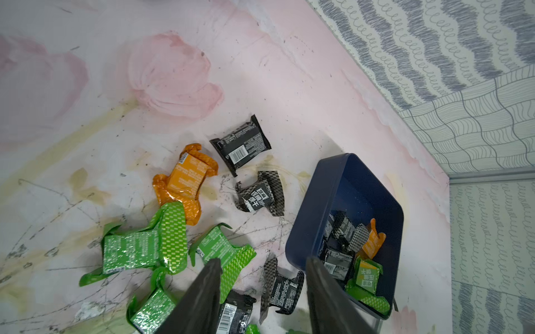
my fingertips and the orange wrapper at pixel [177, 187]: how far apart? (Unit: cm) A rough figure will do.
Something like 14 centimetres.

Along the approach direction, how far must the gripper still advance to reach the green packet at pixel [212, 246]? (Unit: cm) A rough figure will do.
9 centimetres along the approach axis.

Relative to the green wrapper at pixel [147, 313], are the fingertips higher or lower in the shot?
The fingertips are higher in the shot.

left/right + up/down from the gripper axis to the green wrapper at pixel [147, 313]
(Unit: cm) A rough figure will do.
To center the green wrapper at pixel [147, 313] on the tool axis, the gripper moves 11 centimetres to the left and 11 centimetres down.

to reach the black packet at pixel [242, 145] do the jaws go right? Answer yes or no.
No

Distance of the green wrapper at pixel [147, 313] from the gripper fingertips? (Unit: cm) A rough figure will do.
Around 15 centimetres to the green wrapper at pixel [147, 313].

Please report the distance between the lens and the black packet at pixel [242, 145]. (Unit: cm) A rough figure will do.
Roughly 25 centimetres from the viewpoint.

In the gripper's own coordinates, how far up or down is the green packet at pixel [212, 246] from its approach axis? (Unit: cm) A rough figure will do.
The up/down offset of the green packet at pixel [212, 246] from the tool axis, in the tool frame, is 9 centimetres down.

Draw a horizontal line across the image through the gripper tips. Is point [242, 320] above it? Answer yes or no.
No.

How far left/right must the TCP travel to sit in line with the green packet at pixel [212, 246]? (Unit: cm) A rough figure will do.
I'd say 6 centimetres to the left.

